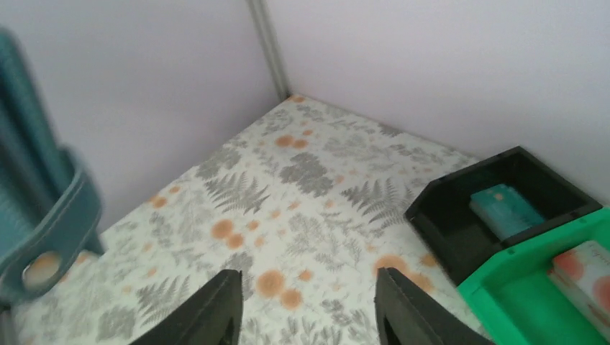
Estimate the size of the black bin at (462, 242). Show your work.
True size ≈ 17.9 cm
Edge pixels: (426, 242), (556, 173)
Size in pixels = √((556 - 426)² + (242 - 173)²) = 147 px
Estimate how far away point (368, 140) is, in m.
0.62
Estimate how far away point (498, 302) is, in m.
0.37
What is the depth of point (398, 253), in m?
0.44
